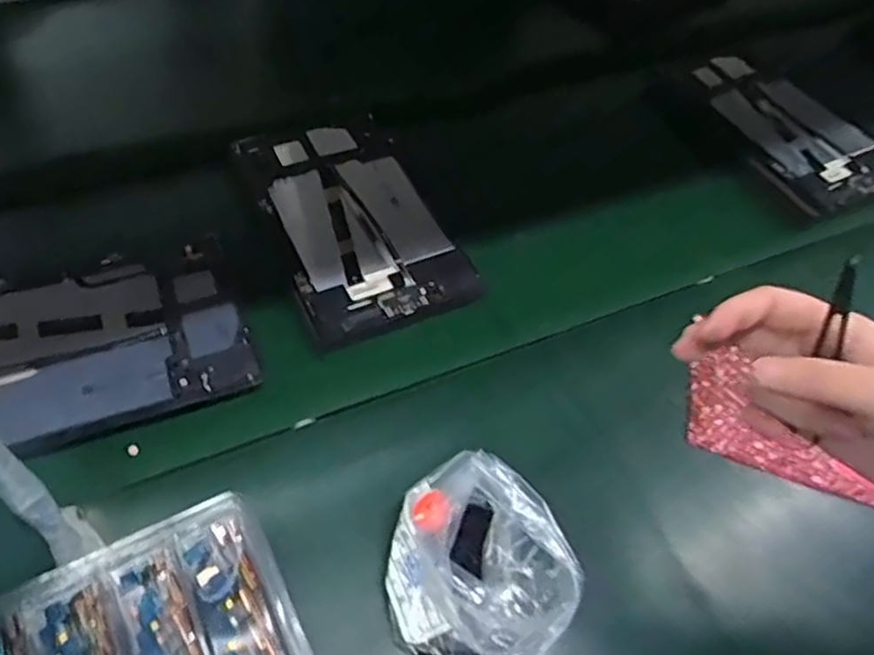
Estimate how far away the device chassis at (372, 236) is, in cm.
62.5
